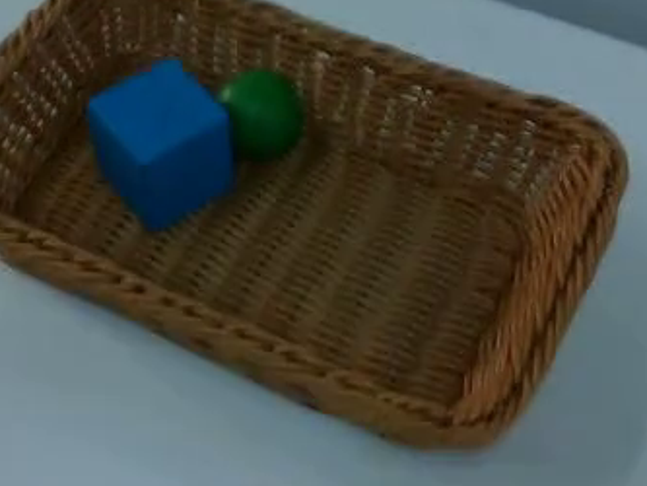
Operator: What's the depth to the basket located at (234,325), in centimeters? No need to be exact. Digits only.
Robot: 48
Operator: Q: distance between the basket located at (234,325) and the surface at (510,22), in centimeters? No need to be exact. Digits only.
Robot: 29
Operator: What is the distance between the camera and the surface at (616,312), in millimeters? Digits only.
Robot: 573
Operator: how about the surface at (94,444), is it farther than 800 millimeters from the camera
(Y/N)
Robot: N
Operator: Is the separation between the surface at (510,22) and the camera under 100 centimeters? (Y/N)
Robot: Y
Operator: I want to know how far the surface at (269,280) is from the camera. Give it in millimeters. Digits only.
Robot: 560
